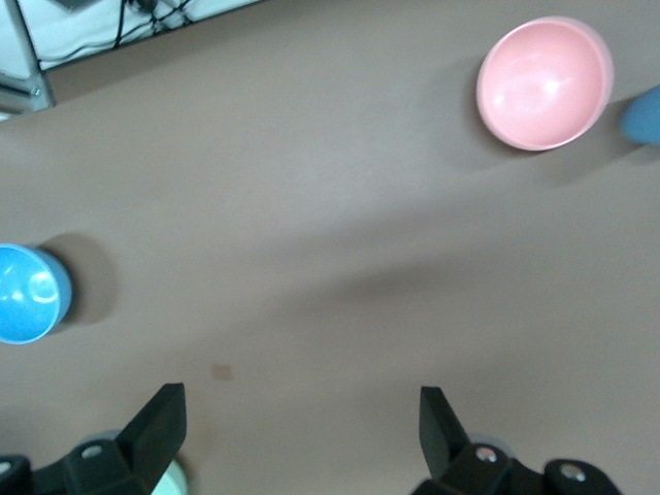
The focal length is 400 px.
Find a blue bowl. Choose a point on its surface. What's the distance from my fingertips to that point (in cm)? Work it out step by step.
Where the fingertips would meet: at (306, 394), depth ≈ 16.4 cm
Blue bowl: at (35, 283), depth ≈ 55.7 cm
Forward = object depth − fingertip depth = 55.7 − 16.4 = 39.3 cm
Right of the fingertips ≈ -40.8 cm
Down from the fingertips ≈ -1.2 cm
Total distance = √(forward² + right² + down²) = √(39.3² + (-40.8)² + (-1.2)²) = 56.7 cm
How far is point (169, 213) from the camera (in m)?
0.544
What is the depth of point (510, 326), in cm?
52.6
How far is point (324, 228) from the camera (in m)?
0.529
